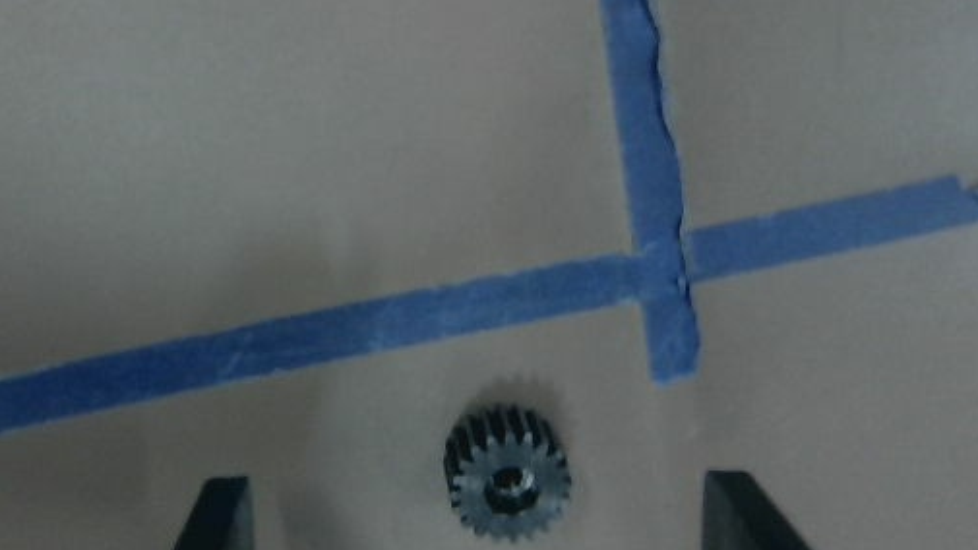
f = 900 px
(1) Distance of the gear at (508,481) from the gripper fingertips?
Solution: 0.8 cm from the fingertips.
